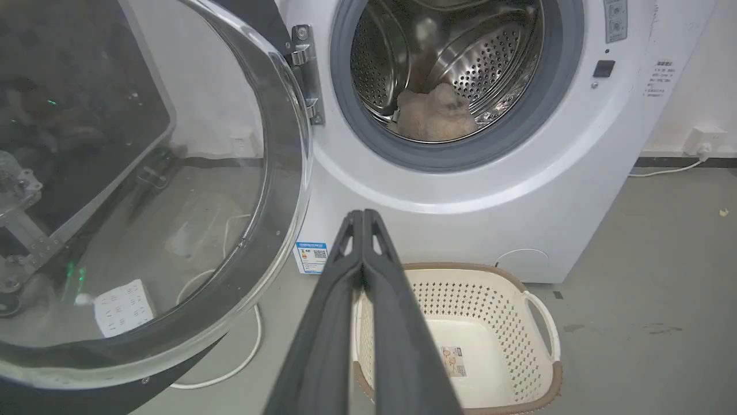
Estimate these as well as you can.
Question: Which is farther out, the spot at pixel (557, 146) or the spot at pixel (473, 290)?
Answer: The spot at pixel (473, 290)

Question: As seen in the photo, which lies farther from the camera: the spot at pixel (486, 300) or the spot at pixel (626, 131)?
Answer: The spot at pixel (486, 300)

Question: hey which is further back, the spot at pixel (402, 163) or the spot at pixel (652, 292)
Answer: The spot at pixel (652, 292)

Question: How far does the spot at pixel (473, 290) sit from the spot at pixel (486, 300)?
Answer: 0.034m

Question: What is the distance between the camera and the spot at pixel (455, 372)?
Answer: 0.516m

Question: What's the straight distance from the spot at pixel (652, 292) over to the spot at pixel (626, 131)?
Answer: 0.472m

